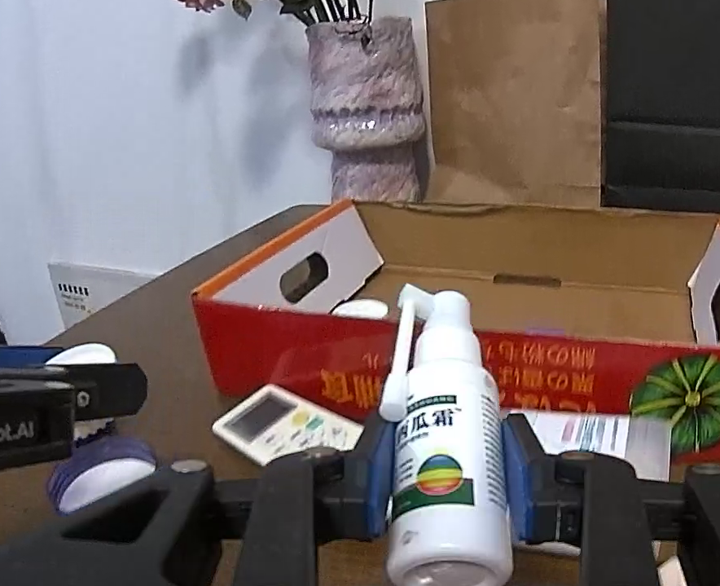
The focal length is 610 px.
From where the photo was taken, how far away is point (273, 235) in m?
0.724

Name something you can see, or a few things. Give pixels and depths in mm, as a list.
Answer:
- spray bottle (448, 450): 121 mm

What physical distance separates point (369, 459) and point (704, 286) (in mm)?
389

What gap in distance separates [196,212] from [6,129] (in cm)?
65.4

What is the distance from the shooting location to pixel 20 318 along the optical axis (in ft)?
4.859

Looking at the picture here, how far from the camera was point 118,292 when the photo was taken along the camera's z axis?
117.2cm

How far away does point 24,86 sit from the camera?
1.124 m

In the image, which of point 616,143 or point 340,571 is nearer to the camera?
point 340,571

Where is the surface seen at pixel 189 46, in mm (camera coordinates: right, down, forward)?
(-279, -382, 875)

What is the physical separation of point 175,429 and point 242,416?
0.052 m

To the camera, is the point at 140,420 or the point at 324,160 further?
the point at 324,160

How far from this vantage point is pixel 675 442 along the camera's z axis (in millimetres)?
266

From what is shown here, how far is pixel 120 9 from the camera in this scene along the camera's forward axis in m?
0.915

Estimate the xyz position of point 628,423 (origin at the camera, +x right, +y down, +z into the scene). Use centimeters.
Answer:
(11.6, 5.8, 24.1)

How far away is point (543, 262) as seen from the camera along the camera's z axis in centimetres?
49.2

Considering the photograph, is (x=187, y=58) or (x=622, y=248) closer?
(x=622, y=248)

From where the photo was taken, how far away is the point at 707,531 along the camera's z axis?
6.8 centimetres

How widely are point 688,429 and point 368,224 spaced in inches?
13.83
